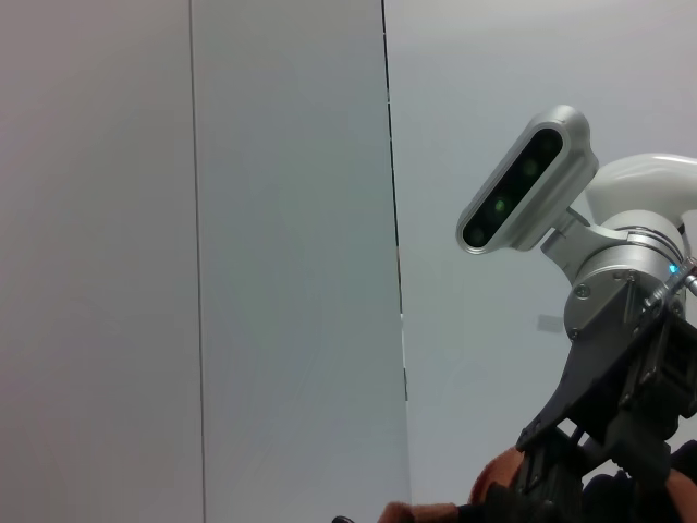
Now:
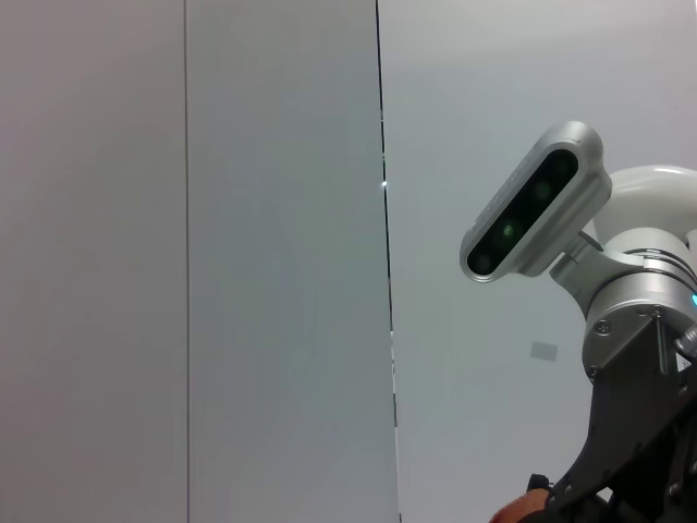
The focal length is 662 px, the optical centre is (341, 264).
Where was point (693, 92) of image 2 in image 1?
[693, 73]
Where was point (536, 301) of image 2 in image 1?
[540, 281]
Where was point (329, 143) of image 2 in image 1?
[336, 129]
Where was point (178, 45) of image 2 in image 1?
[187, 37]
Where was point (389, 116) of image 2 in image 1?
[394, 101]
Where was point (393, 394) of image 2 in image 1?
[403, 369]
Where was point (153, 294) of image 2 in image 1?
[168, 278]
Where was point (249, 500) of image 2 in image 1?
[264, 474]
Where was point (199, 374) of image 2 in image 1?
[214, 354]
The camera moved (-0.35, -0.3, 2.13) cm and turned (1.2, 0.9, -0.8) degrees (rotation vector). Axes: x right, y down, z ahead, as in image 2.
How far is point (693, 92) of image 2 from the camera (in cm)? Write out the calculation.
In image 1: (693, 73)
Lens distortion: small
Without the rotation = (693, 73) rotated by (-1.2, -0.9, 0.8) degrees = (680, 94)
Disparity in x = 680 - 693 = -13 px
Pixels from centre = 680 - 341 = 339 px
Depth = (focal length · move right - pixels from centre · move ahead) / disparity = (662 · (-0.35) - 339 · 2.13) / (-13) = (-231.7 - 722.07) / (-13) = -953.77 / (-13) = 73.4 cm
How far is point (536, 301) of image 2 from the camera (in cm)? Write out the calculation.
In image 1: (540, 281)
Lens distortion: small
Without the rotation = (540, 281) rotated by (-1.2, -0.9, 0.8) degrees = (529, 297)
Disparity in x = 529 - 536 = -7 px, too small to triangulate
Depth by eye ≈ 82.2 cm
